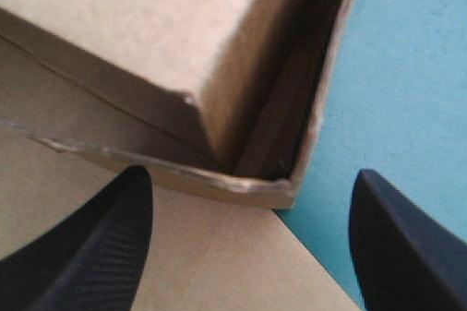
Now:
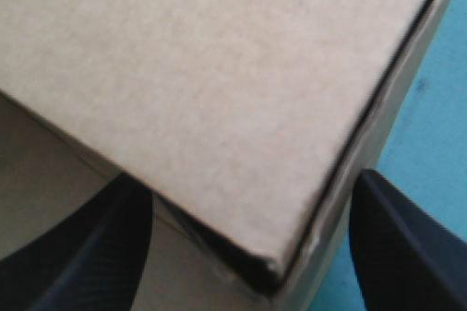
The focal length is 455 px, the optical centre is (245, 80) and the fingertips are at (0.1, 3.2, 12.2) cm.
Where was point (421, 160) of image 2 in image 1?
[372, 42]
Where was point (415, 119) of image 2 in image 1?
[368, 4]
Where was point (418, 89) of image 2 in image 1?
out of view
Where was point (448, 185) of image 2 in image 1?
[397, 63]
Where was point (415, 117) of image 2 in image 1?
[368, 2]
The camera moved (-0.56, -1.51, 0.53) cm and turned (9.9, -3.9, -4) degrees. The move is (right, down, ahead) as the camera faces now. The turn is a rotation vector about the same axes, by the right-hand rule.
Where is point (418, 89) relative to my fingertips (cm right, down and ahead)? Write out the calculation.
Match in image 1: out of view, so can't triangulate
Depth ≈ 28.0 cm
Right of the camera ≈ 10.5 cm
Down from the camera ≈ 0.5 cm
From the fingertips = (right, down, depth) − fingertips = (10.5, 0.5, 28.0) − (0.1, 3.2, 12.2) = (10.4, -2.7, 15.8) cm
Between the fingers? no
